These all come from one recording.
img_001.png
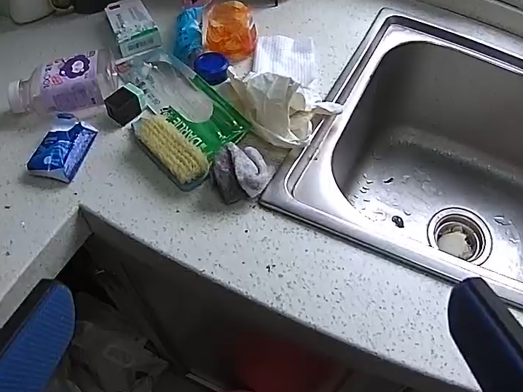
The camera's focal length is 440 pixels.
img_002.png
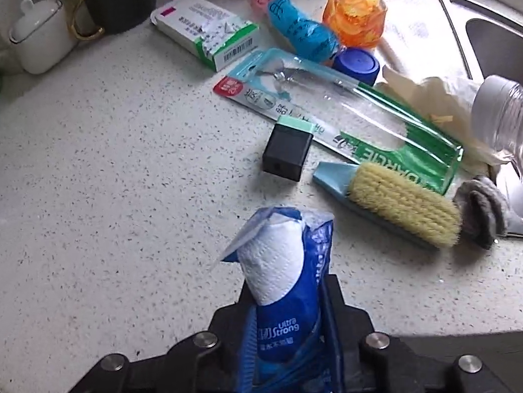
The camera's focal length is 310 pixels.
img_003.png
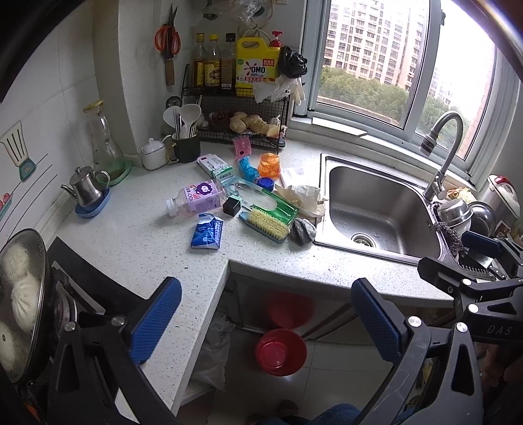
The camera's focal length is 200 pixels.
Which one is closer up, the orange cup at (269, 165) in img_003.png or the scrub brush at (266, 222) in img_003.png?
Pretty sure it's the scrub brush.
